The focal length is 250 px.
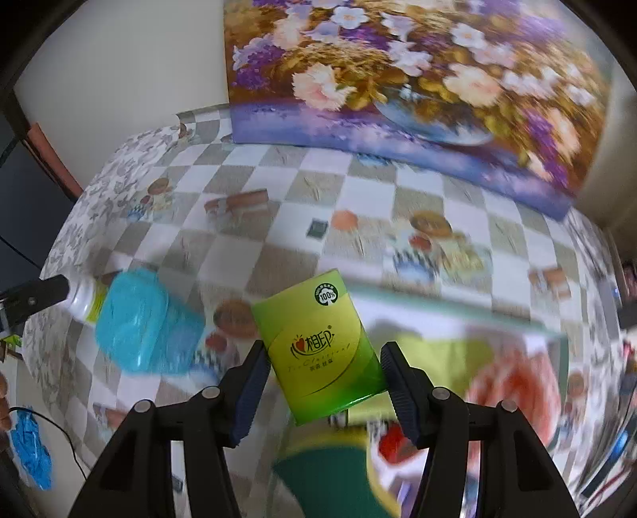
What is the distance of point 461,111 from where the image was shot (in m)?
0.22

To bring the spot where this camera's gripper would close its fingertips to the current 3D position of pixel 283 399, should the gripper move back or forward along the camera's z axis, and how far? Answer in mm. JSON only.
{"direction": "forward", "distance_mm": 74}

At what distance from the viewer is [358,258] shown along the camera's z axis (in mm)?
254

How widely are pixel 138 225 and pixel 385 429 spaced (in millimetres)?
420

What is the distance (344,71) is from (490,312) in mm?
342

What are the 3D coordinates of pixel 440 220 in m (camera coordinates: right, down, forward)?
(0.143, -0.073, 0.267)

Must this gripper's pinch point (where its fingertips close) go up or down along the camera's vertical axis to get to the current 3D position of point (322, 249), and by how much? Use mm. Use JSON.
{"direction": "up", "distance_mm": 70}

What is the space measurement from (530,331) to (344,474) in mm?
243

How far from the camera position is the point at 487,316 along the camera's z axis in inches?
8.60

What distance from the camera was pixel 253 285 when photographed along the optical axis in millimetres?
249

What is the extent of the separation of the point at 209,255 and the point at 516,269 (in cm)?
37.8

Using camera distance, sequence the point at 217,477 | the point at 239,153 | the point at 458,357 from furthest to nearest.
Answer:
1. the point at 239,153
2. the point at 458,357
3. the point at 217,477

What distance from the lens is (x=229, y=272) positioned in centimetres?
25.7

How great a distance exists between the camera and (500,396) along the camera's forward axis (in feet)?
0.48

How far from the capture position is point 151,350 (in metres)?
0.15

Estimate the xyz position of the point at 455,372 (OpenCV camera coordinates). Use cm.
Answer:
(12.4, 8.6, 19.3)

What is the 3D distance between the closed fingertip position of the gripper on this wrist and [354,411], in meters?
0.06

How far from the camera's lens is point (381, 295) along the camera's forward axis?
0.23m

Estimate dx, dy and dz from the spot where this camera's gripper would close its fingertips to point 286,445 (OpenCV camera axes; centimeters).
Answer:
(-3.3, 11.1, 5.2)

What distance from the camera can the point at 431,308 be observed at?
0.738 ft

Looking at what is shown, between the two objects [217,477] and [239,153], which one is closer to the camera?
[217,477]

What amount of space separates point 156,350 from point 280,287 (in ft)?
0.45

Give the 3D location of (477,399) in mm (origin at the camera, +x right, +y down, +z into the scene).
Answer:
(133, 102, 162)

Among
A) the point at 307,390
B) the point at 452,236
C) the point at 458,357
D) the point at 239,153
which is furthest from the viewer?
the point at 239,153

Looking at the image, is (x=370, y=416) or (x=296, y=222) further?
(x=296, y=222)

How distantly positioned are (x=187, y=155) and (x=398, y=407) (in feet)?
1.59

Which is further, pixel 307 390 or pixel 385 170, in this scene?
pixel 385 170
